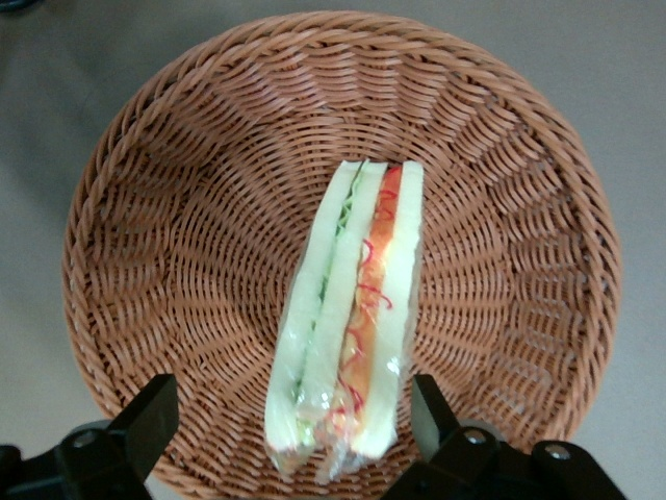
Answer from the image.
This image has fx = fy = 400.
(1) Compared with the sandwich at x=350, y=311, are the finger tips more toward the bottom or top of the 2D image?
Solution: The finger tips are nearer the bottom of the 2D image than the sandwich at x=350, y=311.
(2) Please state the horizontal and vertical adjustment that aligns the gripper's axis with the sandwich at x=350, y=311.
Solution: Go 1.8 cm to the right and 2.8 cm up.
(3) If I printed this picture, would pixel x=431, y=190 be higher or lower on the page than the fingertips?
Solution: In the picture, pixel x=431, y=190 appears higher than the fingertips.
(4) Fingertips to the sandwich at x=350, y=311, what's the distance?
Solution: 3.4 cm from the fingertips.
